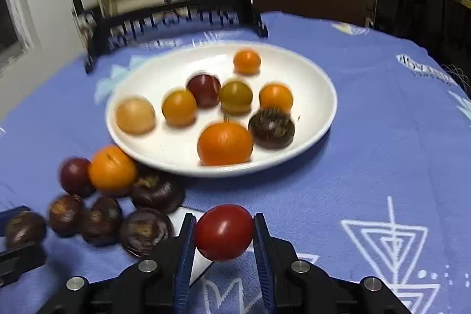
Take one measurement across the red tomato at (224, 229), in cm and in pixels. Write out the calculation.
True size ≈ 2.9 cm
Endpoints: (224, 204), (224, 262)
Apparent size = 262 - 204 = 58 px
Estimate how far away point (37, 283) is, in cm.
14.2
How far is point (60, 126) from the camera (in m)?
0.297
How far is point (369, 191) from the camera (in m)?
0.187
